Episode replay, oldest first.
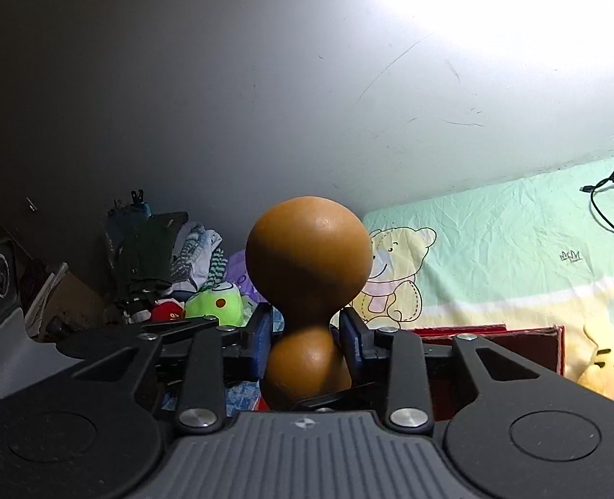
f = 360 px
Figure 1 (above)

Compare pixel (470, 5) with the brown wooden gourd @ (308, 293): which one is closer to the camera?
It's the brown wooden gourd @ (308, 293).
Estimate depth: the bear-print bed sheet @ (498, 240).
Looks like 46.4 cm.
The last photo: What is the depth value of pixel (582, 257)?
36.0 cm.
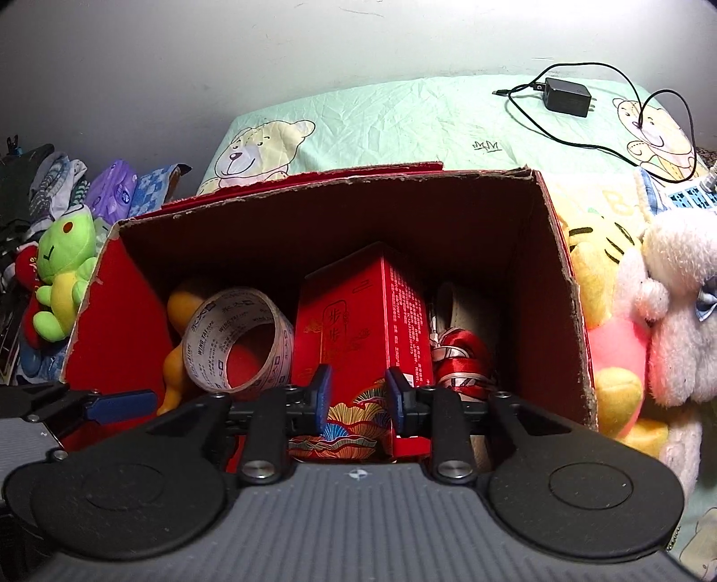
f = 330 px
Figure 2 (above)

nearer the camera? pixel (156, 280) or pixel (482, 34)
It's pixel (156, 280).
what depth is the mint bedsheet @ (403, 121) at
It's about 38.7 cm away.
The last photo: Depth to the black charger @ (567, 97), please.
About 32.3 cm.
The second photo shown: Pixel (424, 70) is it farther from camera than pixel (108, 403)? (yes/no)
Yes
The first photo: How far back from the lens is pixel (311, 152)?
66.6 cm or so.
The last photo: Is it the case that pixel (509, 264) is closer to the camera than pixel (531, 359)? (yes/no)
No
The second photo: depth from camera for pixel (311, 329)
21.9 cm.
